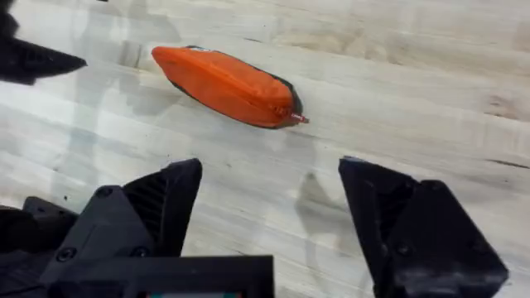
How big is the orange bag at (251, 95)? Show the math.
Real size ~ 25.4 cm
Opposite edges: (152, 51), (307, 121)
Size in the image = sqrt((307 - 152)**2 + (121 - 51)**2) = 170 px
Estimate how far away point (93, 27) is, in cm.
59.6
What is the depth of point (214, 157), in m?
0.50
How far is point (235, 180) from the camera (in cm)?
48.4
